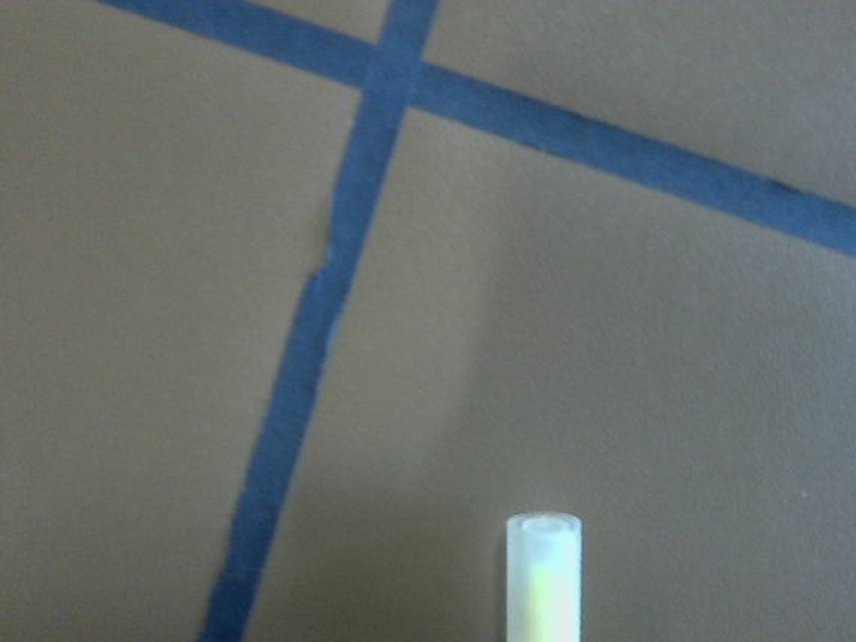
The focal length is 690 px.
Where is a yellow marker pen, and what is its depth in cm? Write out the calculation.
Pixel: (543, 542)
Edges: (508, 614), (580, 615)
Apparent size = sqrt((580 - 508)**2 + (615 - 614)**2) = 72 px
True size ~ 1.5 cm
Distance from the camera = focal length * true size / apparent size = 690 * 1.5 / 72 = 14.4 cm
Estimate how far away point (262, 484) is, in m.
0.157
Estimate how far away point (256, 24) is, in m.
0.152
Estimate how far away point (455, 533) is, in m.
0.158
